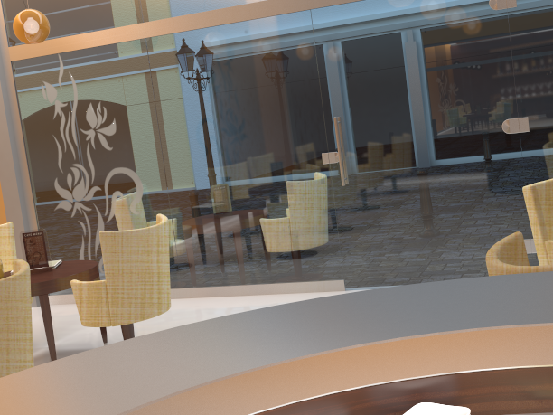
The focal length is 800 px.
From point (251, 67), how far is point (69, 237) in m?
2.62

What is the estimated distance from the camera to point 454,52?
21.4 feet

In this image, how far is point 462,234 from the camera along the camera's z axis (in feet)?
22.1

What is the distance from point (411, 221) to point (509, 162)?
0.97m

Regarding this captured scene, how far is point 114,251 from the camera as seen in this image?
214 inches

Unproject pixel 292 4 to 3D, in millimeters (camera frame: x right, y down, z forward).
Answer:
(138, -1764, 6946)

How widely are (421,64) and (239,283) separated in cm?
262

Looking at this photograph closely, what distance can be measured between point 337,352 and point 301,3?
5.53 meters

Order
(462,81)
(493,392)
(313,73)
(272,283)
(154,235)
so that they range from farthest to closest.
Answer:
(272,283), (313,73), (462,81), (154,235), (493,392)

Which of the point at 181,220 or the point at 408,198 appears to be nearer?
the point at 408,198

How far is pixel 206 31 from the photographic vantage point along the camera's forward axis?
287 inches

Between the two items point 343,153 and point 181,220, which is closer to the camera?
point 343,153

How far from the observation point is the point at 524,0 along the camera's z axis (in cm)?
628

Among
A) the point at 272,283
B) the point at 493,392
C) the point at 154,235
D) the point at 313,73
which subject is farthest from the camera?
the point at 272,283

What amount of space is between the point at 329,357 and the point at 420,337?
21cm

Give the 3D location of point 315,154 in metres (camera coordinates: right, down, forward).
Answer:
(0.35, -0.47, 7.09)

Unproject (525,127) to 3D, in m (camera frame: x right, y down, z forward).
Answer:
(2.02, -0.64, 6.42)

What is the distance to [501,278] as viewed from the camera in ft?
7.39

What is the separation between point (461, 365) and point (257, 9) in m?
5.68

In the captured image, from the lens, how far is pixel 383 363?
1.82 meters

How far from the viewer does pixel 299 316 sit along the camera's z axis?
213 cm

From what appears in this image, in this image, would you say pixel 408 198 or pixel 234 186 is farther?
pixel 234 186

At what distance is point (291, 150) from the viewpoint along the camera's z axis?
7.16 meters
